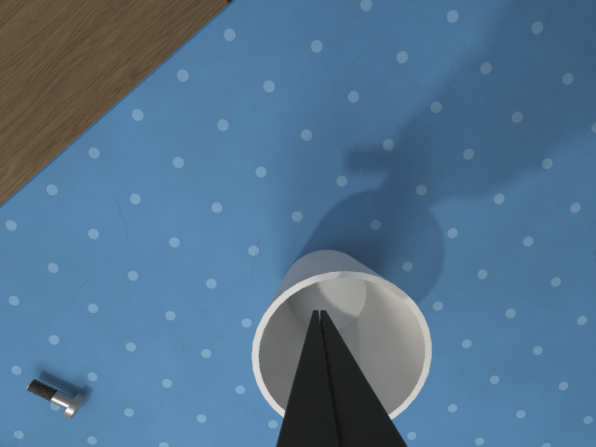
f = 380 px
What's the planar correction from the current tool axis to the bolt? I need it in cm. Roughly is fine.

The move is 16 centimeters to the left and 8 centimeters down.

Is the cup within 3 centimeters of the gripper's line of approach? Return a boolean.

false

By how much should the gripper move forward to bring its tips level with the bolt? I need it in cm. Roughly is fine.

6 centimeters.

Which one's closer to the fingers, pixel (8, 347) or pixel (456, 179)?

Pixel (456, 179) sits closer.

